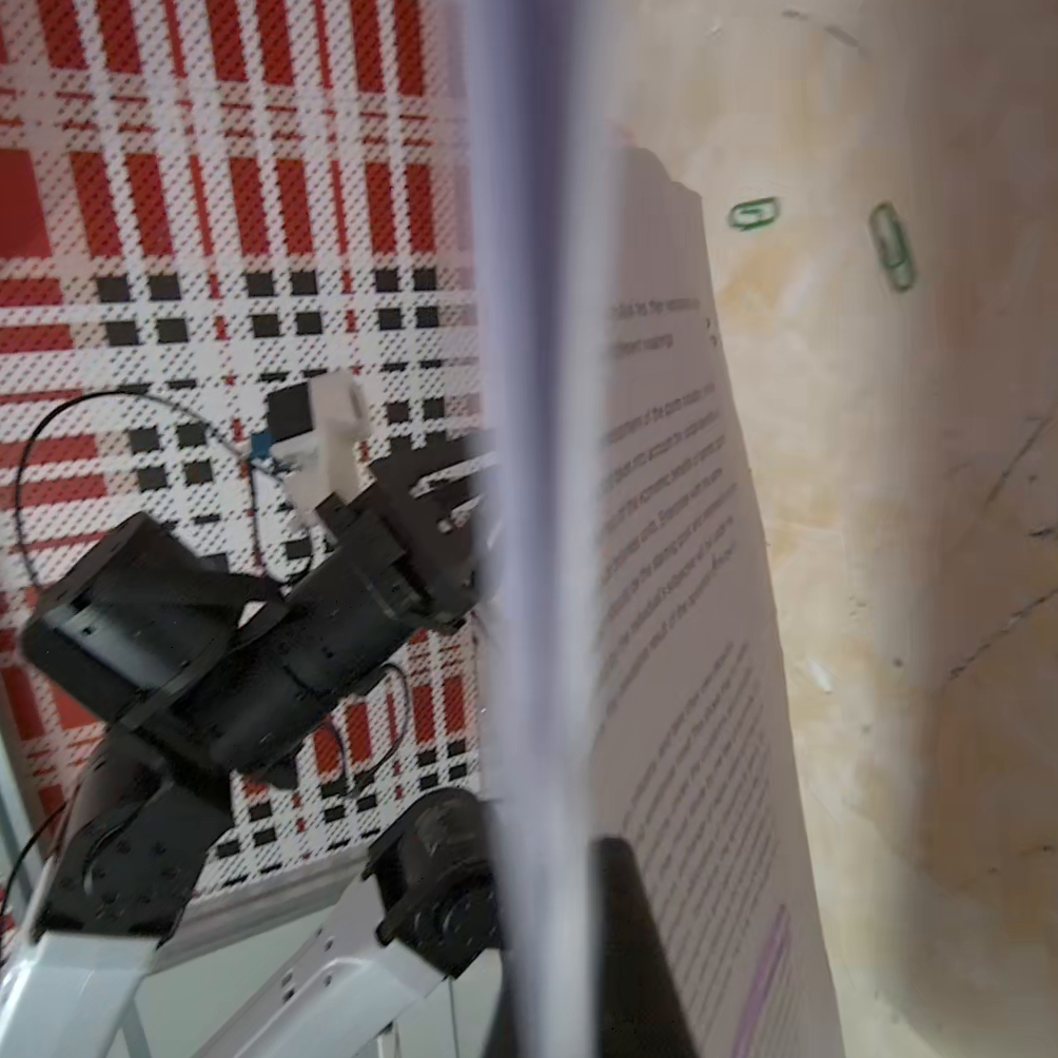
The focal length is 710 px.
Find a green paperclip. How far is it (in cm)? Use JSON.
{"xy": [890, 239], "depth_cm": 23.1}
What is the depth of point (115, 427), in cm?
56.6
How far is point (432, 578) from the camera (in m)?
0.322
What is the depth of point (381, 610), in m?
0.328
